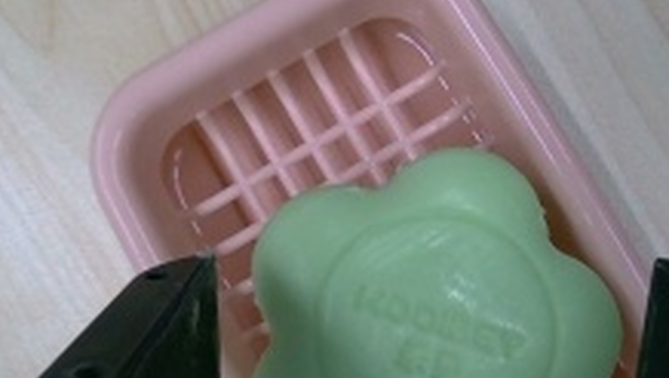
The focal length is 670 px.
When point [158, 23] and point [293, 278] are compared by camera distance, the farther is point [158, 23].
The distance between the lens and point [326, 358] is 10.6 centimetres.
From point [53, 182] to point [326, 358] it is 9.6 centimetres.
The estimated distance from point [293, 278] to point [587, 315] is 4.9 centimetres.
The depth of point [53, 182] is 16.8 centimetres.
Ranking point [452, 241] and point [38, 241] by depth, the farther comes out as point [38, 241].
